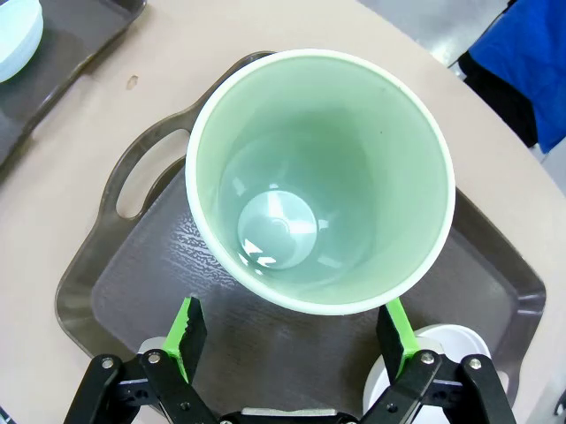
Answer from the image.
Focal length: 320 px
From the viewpoint of this photo, the spot at 270,348 is 23.8cm away.
Seen from the camera, the spot at 481,298 lies at a depth of 27.1cm.
Of the spot at 256,124 and the spot at 390,111, the shallower in depth is the spot at 390,111.
The spot at 270,348 and the spot at 17,185 sit about 28.0cm from each other.
A straight line from the spot at 246,290 to the spot at 390,111 would be 17.6cm long.
The spot at 246,290 has a depth from the camera of 24.2cm.
